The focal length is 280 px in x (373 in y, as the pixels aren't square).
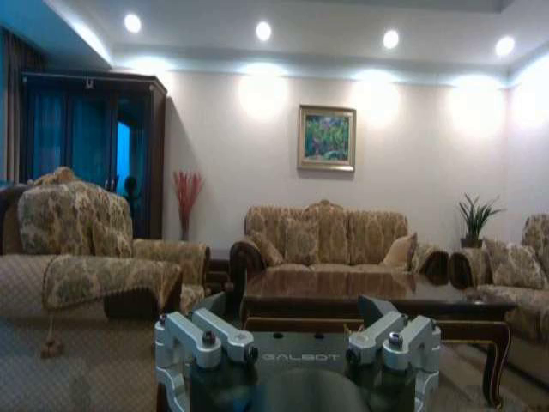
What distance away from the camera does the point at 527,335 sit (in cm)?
201.4

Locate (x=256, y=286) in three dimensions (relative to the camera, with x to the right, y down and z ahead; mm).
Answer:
(-155, 411, 1910)

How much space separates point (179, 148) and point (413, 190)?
3.195 m

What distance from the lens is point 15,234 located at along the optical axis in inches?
57.30

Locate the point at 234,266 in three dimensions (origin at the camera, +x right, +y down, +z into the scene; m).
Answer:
(-0.443, 0.455, 2.804)

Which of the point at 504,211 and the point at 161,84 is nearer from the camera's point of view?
the point at 161,84

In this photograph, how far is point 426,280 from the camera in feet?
7.901

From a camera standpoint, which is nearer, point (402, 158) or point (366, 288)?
point (366, 288)

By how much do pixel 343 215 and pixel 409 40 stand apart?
5.871ft

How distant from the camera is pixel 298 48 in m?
3.647

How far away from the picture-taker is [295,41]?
3517mm

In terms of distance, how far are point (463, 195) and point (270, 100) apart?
2844 mm

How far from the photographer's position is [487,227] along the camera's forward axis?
3819 millimetres

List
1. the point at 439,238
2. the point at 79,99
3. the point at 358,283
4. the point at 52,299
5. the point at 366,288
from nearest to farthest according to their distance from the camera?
the point at 52,299
the point at 366,288
the point at 358,283
the point at 79,99
the point at 439,238

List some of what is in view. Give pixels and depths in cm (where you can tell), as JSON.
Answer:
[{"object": "framed painting", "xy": [327, 136], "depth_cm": 378.7}, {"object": "worktop", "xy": [361, 287]}]

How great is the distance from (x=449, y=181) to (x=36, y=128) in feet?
17.339

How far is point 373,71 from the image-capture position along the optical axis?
3.846m

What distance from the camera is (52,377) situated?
141.2 cm
